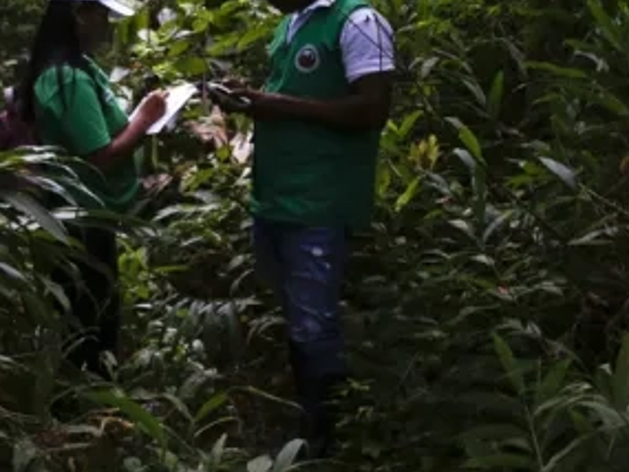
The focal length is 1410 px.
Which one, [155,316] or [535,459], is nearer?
[535,459]

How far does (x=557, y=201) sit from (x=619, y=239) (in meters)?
0.37

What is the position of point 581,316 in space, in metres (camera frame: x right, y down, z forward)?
(0.71, 0.21, 3.82)

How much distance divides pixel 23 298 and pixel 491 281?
157 centimetres

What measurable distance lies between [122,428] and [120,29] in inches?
134

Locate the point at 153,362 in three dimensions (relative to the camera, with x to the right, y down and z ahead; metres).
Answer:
(-0.48, 0.37, 4.19)

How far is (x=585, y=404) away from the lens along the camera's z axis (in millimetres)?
2872

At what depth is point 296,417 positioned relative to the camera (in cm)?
458

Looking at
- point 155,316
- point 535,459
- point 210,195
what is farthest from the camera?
point 210,195

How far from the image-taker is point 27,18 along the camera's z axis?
7223 millimetres

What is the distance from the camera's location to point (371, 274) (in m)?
5.27

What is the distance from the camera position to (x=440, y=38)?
5.65m

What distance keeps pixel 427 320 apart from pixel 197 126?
2.17m

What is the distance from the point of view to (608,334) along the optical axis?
3.65 m

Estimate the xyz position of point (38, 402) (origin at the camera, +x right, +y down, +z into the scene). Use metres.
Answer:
(-0.58, 0.35, 2.98)

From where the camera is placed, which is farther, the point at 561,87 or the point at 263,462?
the point at 561,87

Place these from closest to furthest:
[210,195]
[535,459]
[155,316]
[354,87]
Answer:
[535,459] < [354,87] < [155,316] < [210,195]

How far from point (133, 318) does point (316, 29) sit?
1.27 metres

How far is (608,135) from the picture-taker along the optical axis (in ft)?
14.0

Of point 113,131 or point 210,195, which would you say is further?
point 210,195

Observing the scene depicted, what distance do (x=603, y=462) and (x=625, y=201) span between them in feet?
4.24

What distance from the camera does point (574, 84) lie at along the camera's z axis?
14.5 ft

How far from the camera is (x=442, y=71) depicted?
17.7 feet
